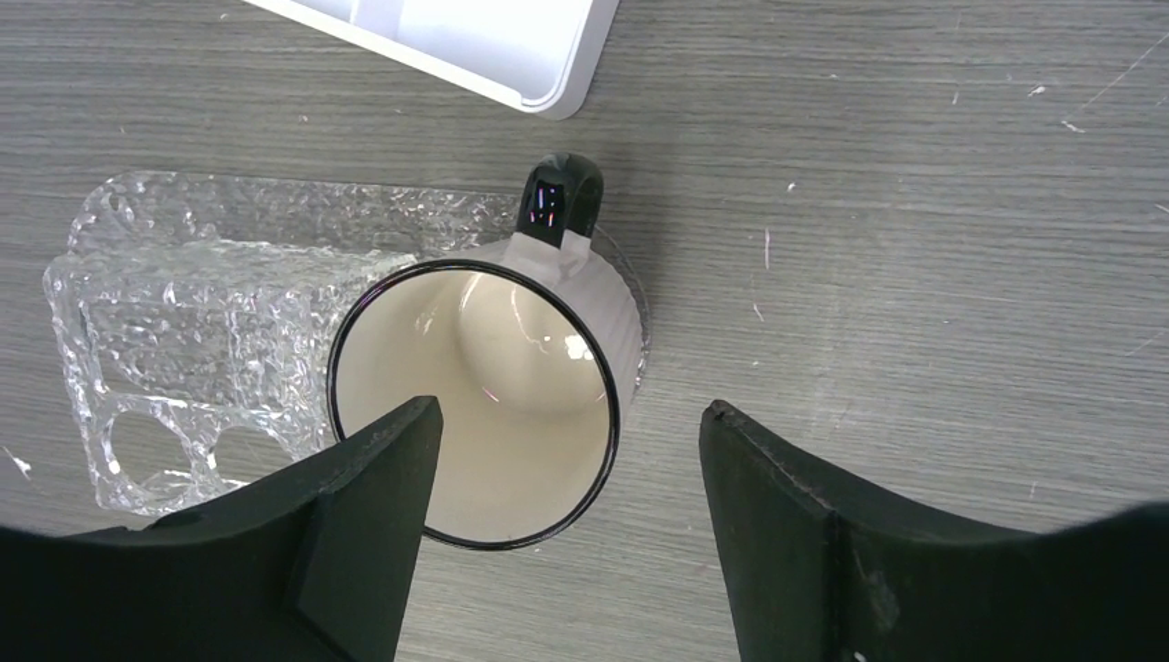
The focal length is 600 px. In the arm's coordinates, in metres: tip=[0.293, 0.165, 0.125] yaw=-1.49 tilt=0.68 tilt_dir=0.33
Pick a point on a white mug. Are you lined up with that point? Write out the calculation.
White mug: at (476, 400)
Going straight down, the gripper lands at: (621, 324)
Offset right in the picture ≈ -0.057 m
Offset up in the picture ≈ -0.030 m
Picture right, in the arm's axes = (cos(yaw), sin(yaw)) = (cos(-1.49), sin(-1.49)) = (0.081, -0.997)
Picture up, in the arm's axes = (-sin(yaw), cos(yaw)) = (0.997, 0.081)
Move = offset right * picture right + offset up * picture up = -0.057 * (0.081, -0.997) + (-0.030) * (0.997, 0.081) = (-0.035, 0.054) m
Target = tip + move = (0.293, 0.165) + (-0.035, 0.054) = (0.258, 0.219) m
Length of the move = sqrt((-0.035)^2 + 0.054^2) = 0.064 m
Lined up (within 0.02 m)? 0.064 >= 0.02, so no
